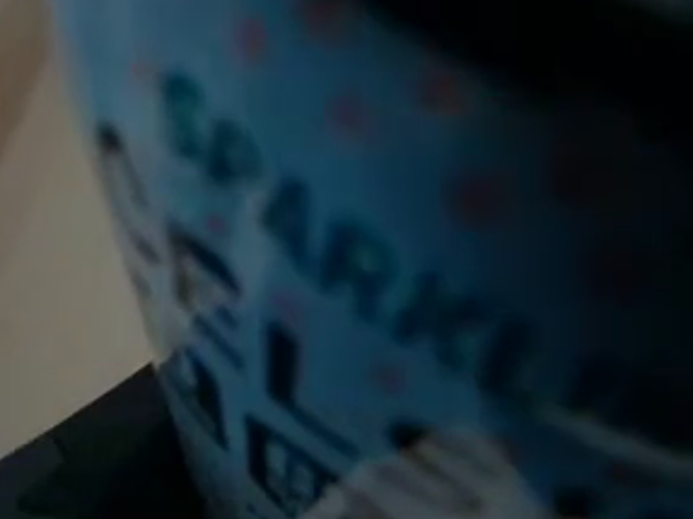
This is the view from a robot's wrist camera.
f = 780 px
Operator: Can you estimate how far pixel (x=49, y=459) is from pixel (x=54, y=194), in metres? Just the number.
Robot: 0.271
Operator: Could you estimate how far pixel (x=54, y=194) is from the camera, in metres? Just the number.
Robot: 0.320
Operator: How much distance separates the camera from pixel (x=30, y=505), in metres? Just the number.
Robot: 0.061
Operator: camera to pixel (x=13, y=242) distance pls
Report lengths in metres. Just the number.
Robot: 0.307
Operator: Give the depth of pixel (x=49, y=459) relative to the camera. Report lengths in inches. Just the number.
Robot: 2.7
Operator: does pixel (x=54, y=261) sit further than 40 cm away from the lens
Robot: no
